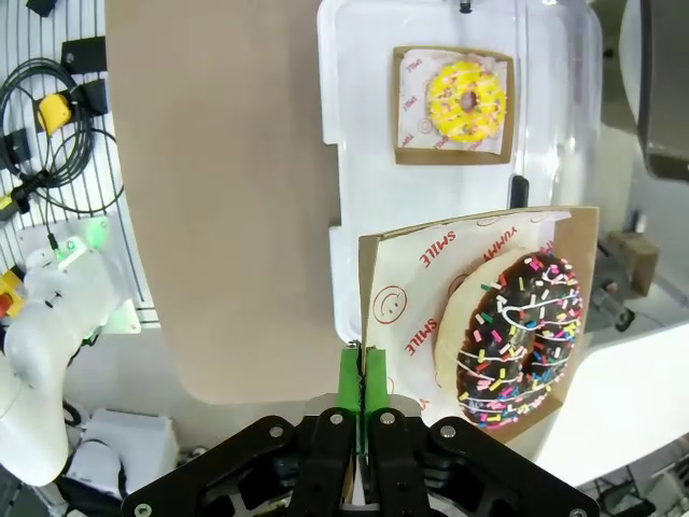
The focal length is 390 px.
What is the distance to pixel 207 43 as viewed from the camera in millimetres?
372

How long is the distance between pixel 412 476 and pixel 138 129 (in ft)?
1.55

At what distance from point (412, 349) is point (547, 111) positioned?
0.42m

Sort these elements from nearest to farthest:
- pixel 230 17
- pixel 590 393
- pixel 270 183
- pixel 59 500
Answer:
1. pixel 230 17
2. pixel 270 183
3. pixel 590 393
4. pixel 59 500

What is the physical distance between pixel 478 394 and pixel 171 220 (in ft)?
1.39

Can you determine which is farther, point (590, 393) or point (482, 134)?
point (590, 393)

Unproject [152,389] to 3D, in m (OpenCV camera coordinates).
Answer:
(-0.969, 0.609, 1.737)

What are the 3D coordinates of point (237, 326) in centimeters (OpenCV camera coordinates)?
(-15.5, 8.4, 54.2)

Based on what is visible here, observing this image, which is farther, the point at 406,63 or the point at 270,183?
the point at 270,183

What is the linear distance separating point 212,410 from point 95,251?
146.8 cm

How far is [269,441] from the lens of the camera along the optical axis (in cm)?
10.0

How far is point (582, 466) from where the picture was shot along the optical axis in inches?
36.29

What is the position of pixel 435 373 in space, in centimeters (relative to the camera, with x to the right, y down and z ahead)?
(4.2, 4.9, 17.6)

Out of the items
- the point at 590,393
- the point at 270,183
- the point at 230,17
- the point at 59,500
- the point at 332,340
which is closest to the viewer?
the point at 230,17

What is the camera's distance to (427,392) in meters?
0.18

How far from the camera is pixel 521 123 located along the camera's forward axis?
0.43 meters

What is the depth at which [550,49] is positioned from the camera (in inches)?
15.32

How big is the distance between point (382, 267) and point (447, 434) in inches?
2.79

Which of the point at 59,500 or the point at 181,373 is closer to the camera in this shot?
the point at 181,373

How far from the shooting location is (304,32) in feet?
1.24

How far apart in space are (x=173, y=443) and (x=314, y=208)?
1927 millimetres

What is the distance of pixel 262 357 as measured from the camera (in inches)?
22.47

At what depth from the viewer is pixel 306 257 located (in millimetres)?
503
